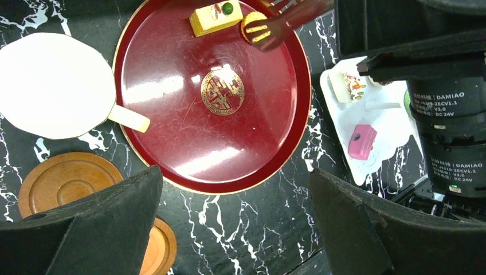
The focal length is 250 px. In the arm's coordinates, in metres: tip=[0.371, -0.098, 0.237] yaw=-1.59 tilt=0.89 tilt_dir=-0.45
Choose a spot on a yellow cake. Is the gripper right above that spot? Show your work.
Yellow cake: pixel (210, 19)
Going straight down, the gripper lands at: (164, 140)
Error right in the picture ≈ 0.054 m
Error up in the picture ≈ 0.158 m
Picture right, in the arm's axes = (cos(yaw), sin(yaw)) = (cos(-1.59), sin(-1.59)) = (-0.019, -1.000)
Picture up, in the arm's axes = (-sin(yaw), cos(yaw)) = (1.000, -0.019)
Move = error right * picture right + error up * picture up = 0.054 * (-0.019, -1.000) + 0.158 * (1.000, -0.019) = (0.157, -0.057) m
Goal = tip + move = (0.371, -0.098) + (0.157, -0.057) = (0.528, -0.155) m
Length of the move = sqrt(0.157^2 + (-0.057)^2) = 0.167 m
Lined up (within 0.02 m)? 0.167 >= 0.02, so no
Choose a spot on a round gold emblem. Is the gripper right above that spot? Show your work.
Round gold emblem: pixel (222, 86)
Going straight down, the gripper lands at: (164, 140)
Error right in the picture ≈ 0.086 m
Error up in the picture ≈ 0.079 m
Picture right, in the arm's axes = (cos(yaw), sin(yaw)) = (cos(-1.59), sin(-1.59)) = (-0.019, -1.000)
Picture up, in the arm's axes = (-sin(yaw), cos(yaw)) = (1.000, -0.019)
Move = error right * picture right + error up * picture up = 0.086 * (-0.019, -1.000) + 0.079 * (1.000, -0.019) = (0.077, -0.088) m
Goal = tip + move = (0.371, -0.098) + (0.077, -0.088) = (0.448, -0.186) m
Length of the move = sqrt(0.077^2 + (-0.088)^2) = 0.117 m
Lined up (within 0.02 m)? 0.117 >= 0.02, so no
